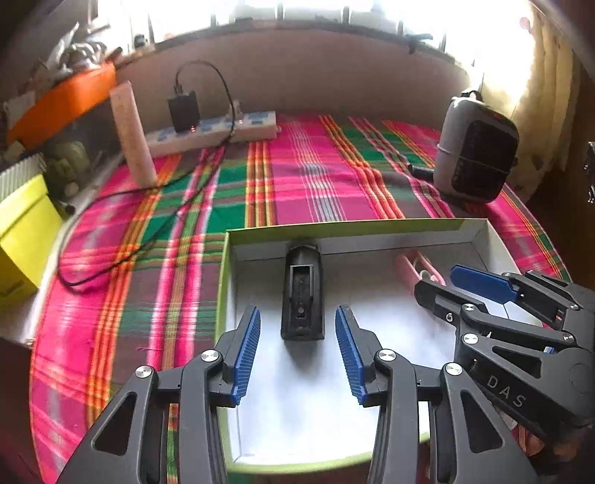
Q: Measure how far the surface at column 263, row 229 and the surface at column 261, row 62 are from each other.
[A] 11 cm [B] 21 cm [C] 42 cm
A: C
Q: is the camera less than 10 cm away from the surface at column 415, row 231
[A] Yes [B] No
A: B
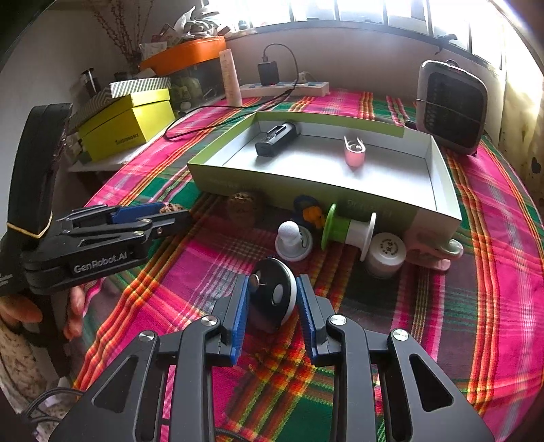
Q: Measure how far the surface at column 263, row 125 and the surface at column 434, row 191 are from each other.
[A] 11 cm [B] 50 cm [C] 24 cm
A: C
Q: is the camera less than 46 cm away from the surface at column 273, row 137
[A] Yes [B] No
A: A
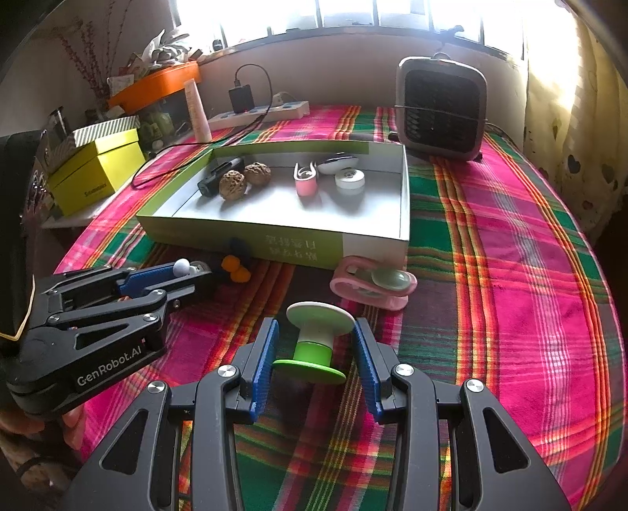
Q: Measure how far the surface at column 486, row 188 and the surface at column 207, row 352 are from each other.
[A] 44 cm [B] 31 cm
A: B
Q: is the camera less than 40 cm away from the surface at column 486, row 188
[A] No [B] Yes
A: B
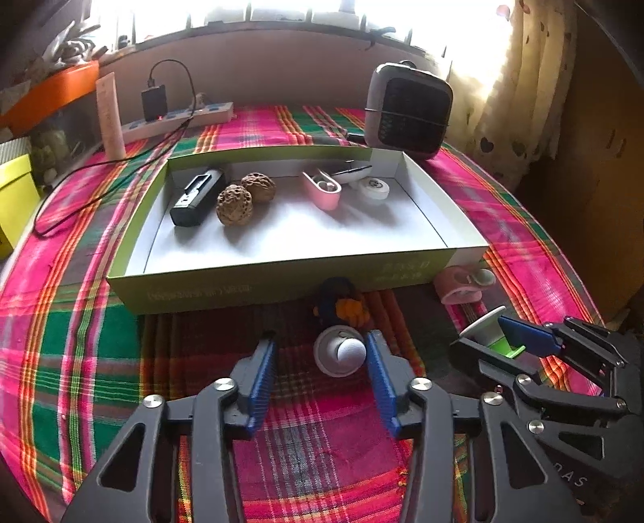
Q: Measure how far the surface at column 245, row 124 and the surface at column 294, row 134 are from each other.
[A] 6 cm [B] 32 cm [C] 10 cm [D] 18 cm
A: C
Q: is the camera less than 9 cm away from the surface at column 112, row 212
[A] Yes [B] No
A: B
